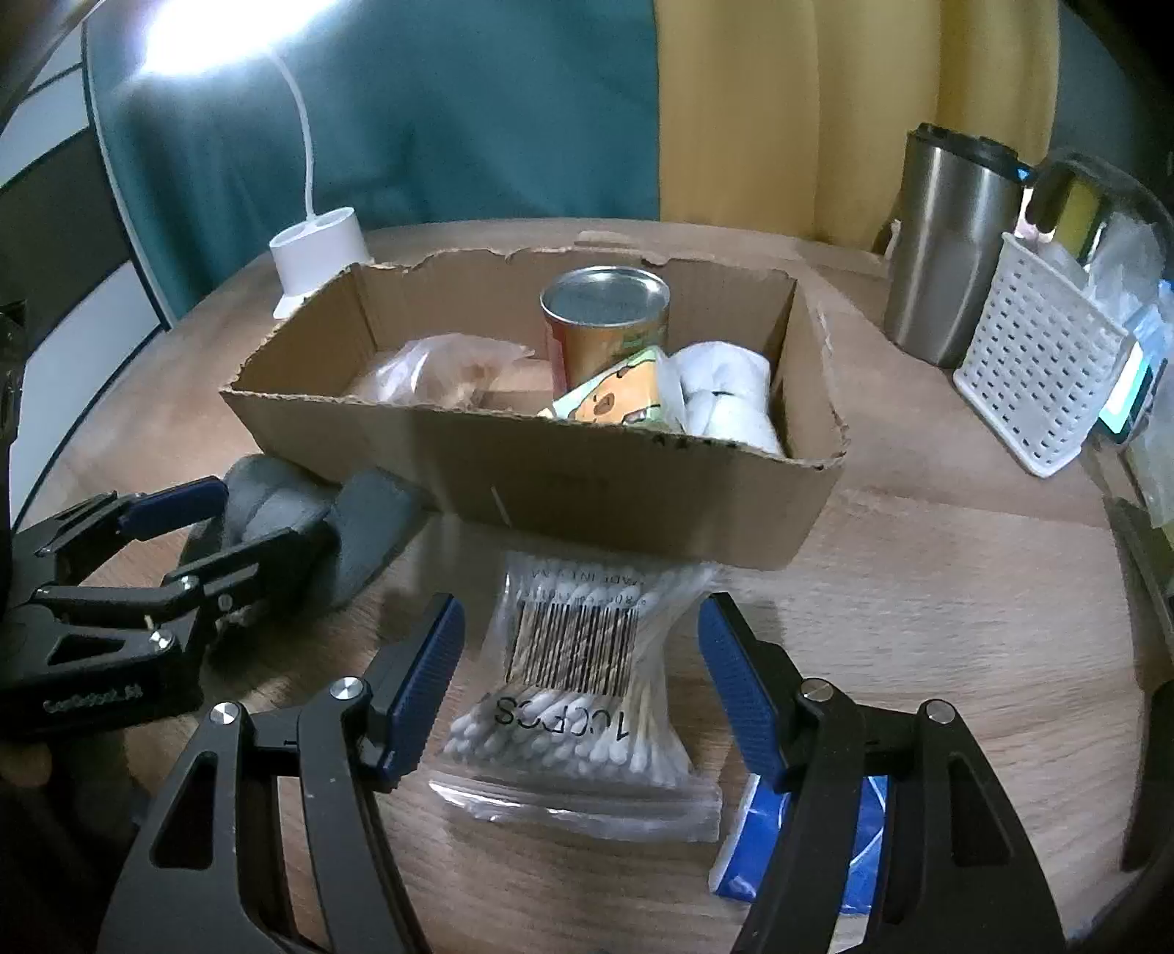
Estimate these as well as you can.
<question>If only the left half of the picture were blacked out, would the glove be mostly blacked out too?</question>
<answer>Yes.</answer>
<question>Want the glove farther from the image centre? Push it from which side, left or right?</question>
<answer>Right.</answer>
